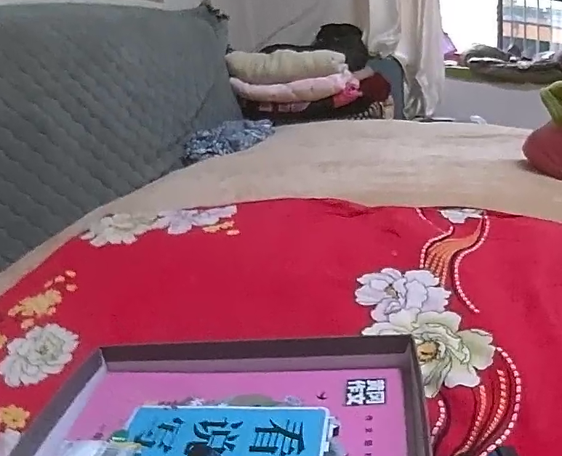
In camera coordinates, the spot at pixel (225, 444) has a depth of 29.4 centimeters.
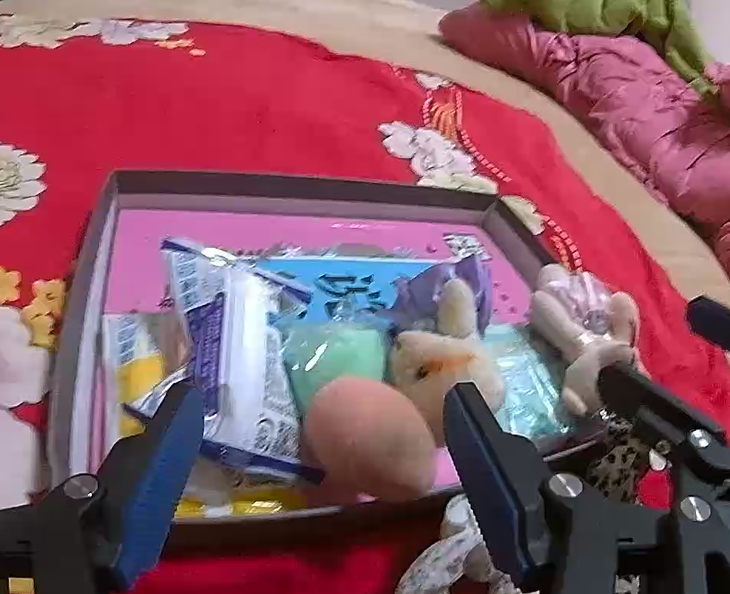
In camera coordinates, the spot at pixel (8, 231) has a depth of 21.9 centimeters.
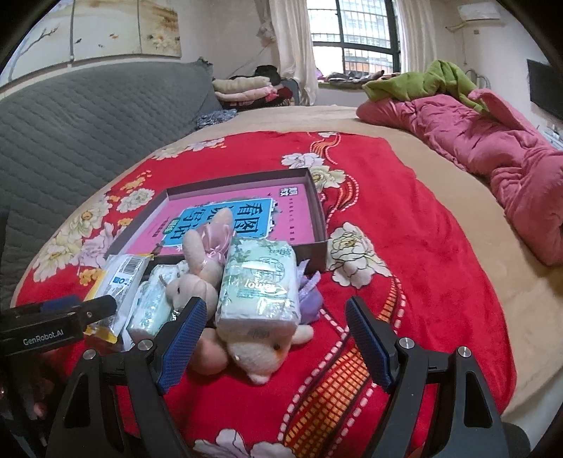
In camera coordinates, the spot at pixel (340, 151) has a depth of 51.4 centimeters.
